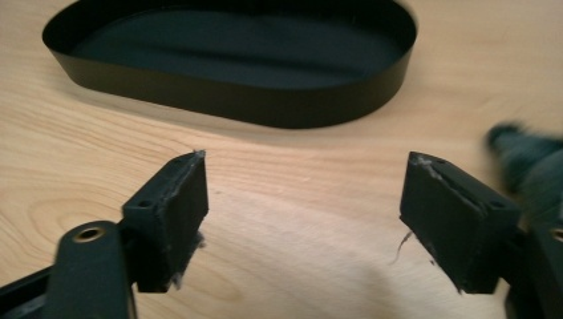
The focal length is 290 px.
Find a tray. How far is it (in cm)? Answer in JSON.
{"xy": [290, 64], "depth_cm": 21.9}
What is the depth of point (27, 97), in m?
0.220
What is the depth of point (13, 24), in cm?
31.4
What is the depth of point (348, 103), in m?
0.162
